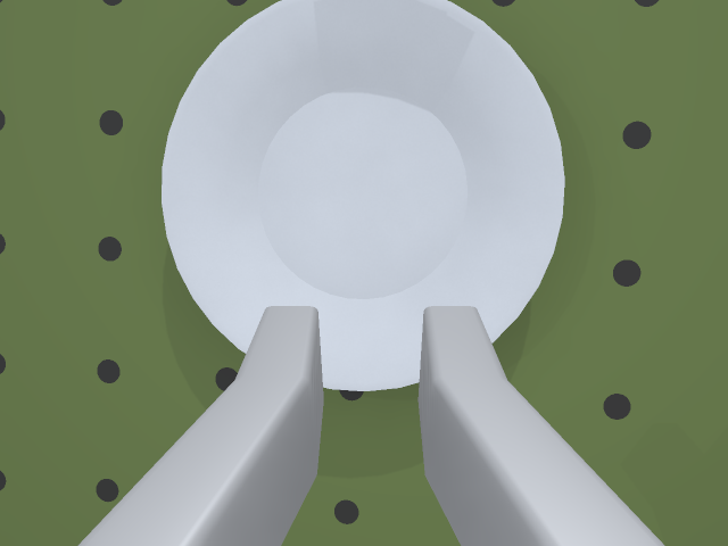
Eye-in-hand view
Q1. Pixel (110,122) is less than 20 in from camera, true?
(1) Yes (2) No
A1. (1)

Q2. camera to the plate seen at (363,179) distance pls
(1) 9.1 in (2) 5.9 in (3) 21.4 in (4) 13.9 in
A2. (1)

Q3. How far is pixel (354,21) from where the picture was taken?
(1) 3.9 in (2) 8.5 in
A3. (2)

